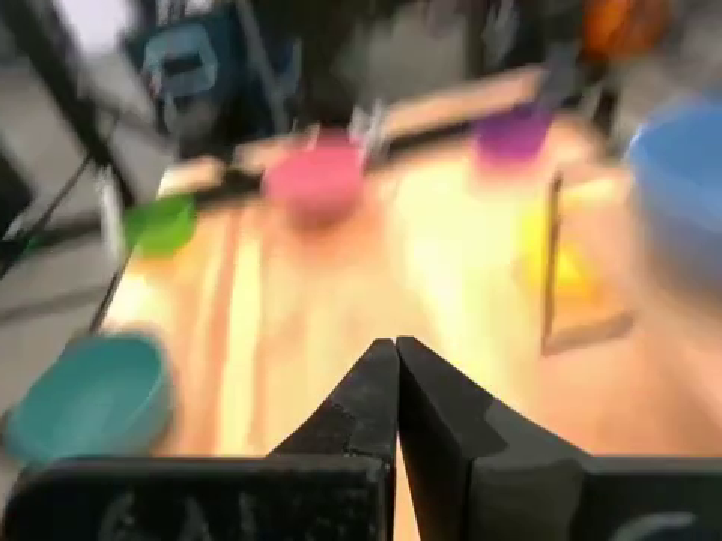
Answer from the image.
Out of point column 376, row 317 and point column 718, row 142, the one further from the camera is point column 376, row 317.
The distance between the lens and point column 414, row 215 is 654 mm.
From where the picture was taken, point column 552, row 388 is about 420 mm away.
The camera sees point column 206, row 89 at a depth of 2593 mm.
From the camera's viewpoint, the farther of point column 609, row 203 and point column 364, row 388 is point column 609, row 203.
